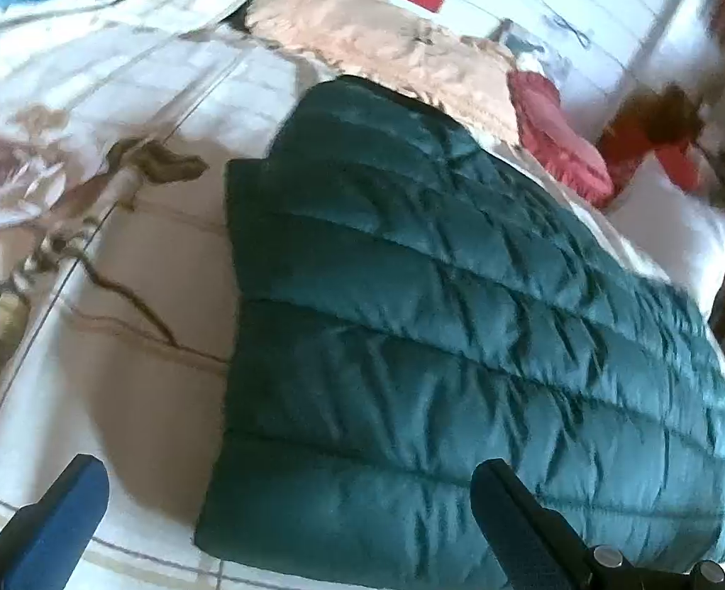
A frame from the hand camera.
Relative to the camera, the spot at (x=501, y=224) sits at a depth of 19.8 cm.
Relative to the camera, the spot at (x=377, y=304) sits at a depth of 15.4 cm.
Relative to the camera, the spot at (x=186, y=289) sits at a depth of 21.4 cm.
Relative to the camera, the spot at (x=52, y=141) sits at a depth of 25.1 cm.
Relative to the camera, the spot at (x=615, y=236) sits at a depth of 69.4 cm.
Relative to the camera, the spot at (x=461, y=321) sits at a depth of 16.1 cm.
